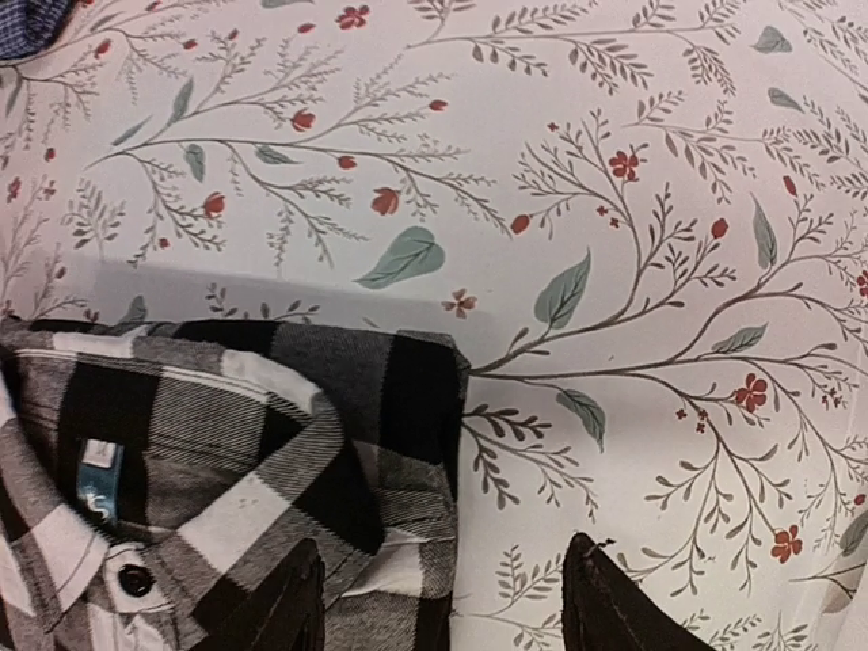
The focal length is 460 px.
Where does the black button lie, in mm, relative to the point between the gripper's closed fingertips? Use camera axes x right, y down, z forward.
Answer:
(-106, 35, 26)
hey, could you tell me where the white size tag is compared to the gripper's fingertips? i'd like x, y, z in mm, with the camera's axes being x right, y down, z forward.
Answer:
(-117, -7, 31)
